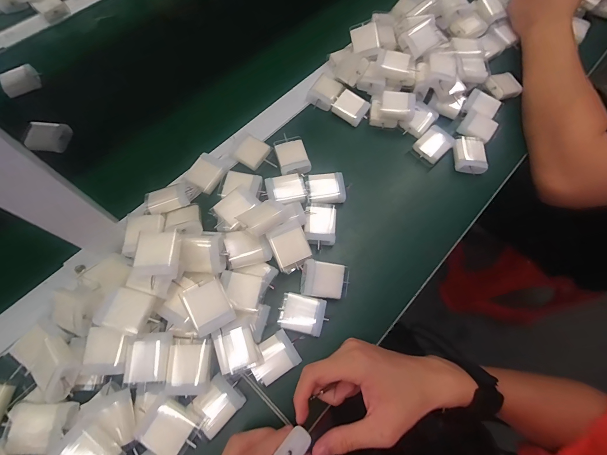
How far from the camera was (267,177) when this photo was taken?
1.356 feet

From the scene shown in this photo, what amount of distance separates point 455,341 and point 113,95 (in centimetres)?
127.3

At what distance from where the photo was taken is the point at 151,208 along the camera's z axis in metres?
0.372

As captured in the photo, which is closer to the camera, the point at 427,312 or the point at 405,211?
the point at 405,211

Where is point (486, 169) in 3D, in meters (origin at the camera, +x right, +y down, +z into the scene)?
(0.258, -0.082, 0.424)

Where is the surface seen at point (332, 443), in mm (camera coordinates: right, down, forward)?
(25, 188, 261)

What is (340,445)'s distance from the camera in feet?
0.851

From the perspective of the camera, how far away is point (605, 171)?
0.362 m

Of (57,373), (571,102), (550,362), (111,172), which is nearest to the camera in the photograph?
(57,373)

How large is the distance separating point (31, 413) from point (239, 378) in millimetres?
193

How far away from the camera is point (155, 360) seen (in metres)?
0.312

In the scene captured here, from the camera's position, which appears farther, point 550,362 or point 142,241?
point 550,362

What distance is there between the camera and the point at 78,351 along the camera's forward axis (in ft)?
1.047

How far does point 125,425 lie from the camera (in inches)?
11.34

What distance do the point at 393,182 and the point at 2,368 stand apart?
0.550 meters

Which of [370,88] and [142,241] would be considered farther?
[370,88]

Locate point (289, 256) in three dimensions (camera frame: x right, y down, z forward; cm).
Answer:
(-1.7, 3.4, 34.9)

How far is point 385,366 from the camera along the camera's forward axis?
0.284m

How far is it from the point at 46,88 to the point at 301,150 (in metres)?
0.611

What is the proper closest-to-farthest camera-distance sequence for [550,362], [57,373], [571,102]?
[57,373] < [571,102] < [550,362]

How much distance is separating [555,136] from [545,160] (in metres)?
0.032

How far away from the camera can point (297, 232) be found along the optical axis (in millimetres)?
351

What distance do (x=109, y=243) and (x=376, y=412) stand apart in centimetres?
33.3
